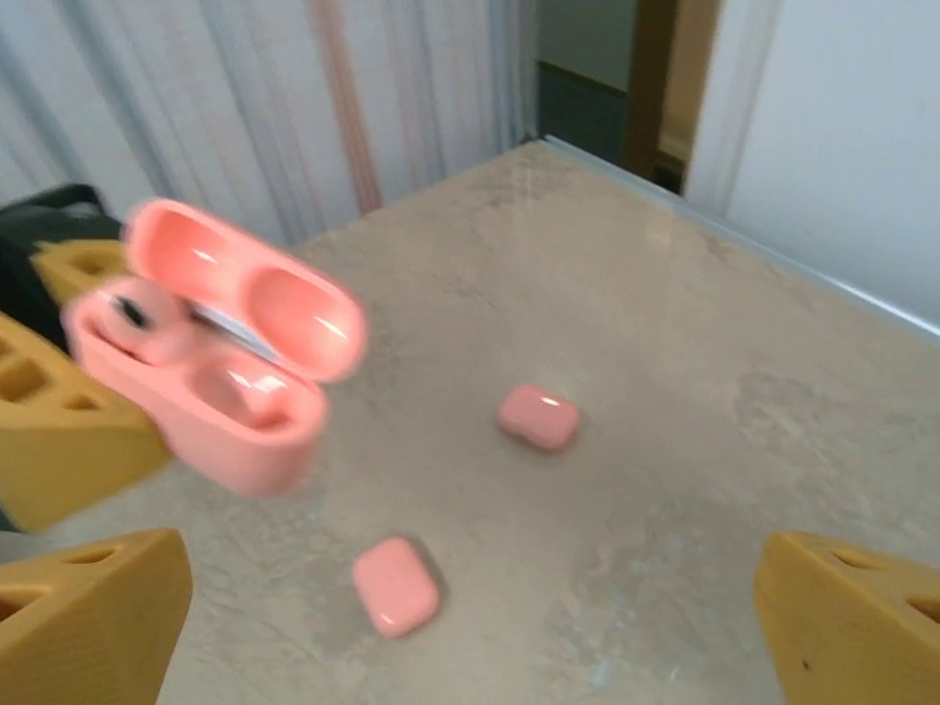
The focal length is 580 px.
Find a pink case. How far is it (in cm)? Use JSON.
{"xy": [237, 404], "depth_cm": 12.2}
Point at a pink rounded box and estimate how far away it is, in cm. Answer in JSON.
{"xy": [397, 588], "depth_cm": 36.3}
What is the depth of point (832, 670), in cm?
7.6
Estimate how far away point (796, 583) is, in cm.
8.4
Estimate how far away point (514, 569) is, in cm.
38.4
